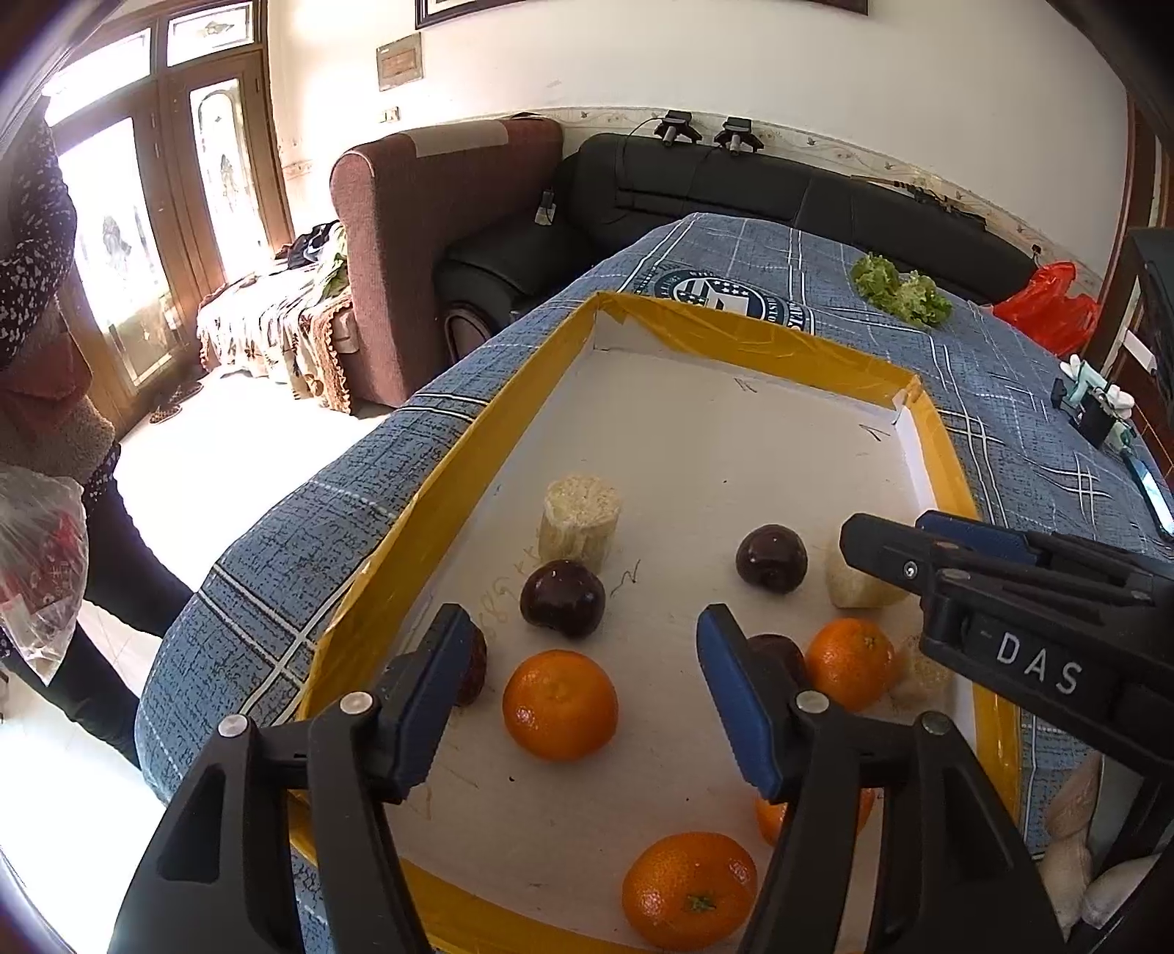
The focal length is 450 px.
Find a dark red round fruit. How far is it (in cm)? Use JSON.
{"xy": [564, 597], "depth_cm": 14.7}
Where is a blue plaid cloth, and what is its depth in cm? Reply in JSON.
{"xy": [238, 650], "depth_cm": 13.4}
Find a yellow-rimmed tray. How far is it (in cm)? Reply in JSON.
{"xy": [723, 425], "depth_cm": 24.1}
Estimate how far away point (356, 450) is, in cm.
21.7
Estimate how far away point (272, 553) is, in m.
0.165
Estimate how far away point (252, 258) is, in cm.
200.8
